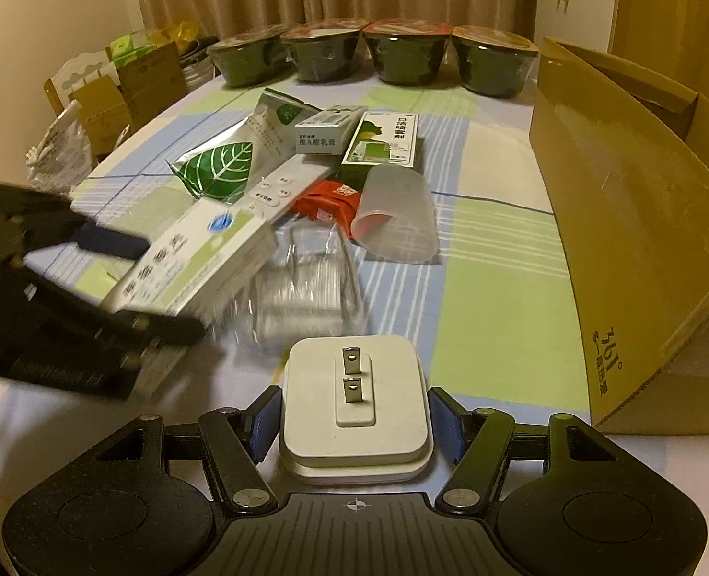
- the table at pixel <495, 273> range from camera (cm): 21.9
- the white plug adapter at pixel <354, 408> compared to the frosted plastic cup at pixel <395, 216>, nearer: white plug adapter
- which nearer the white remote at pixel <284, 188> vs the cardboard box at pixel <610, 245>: cardboard box
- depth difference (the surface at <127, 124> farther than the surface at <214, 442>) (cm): 85.1
